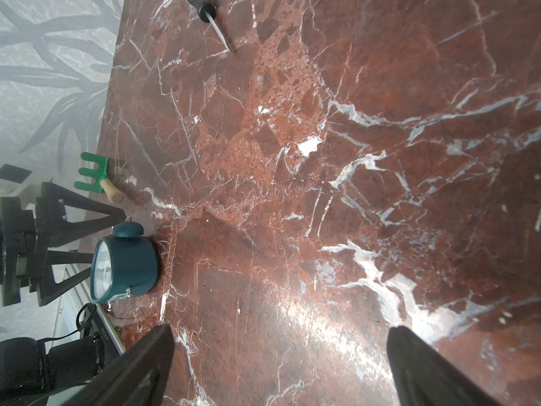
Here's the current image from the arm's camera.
Question: by how far is the screwdriver above or below the gripper axis in the wrist cam image
Answer: 155mm up

Question: How far ahead of your fingertips is the screwdriver, counting only the way the gripper faces?
Answer: 275mm

Question: Is the screwdriver located on the left relative to the gripper in this image?
Answer: yes

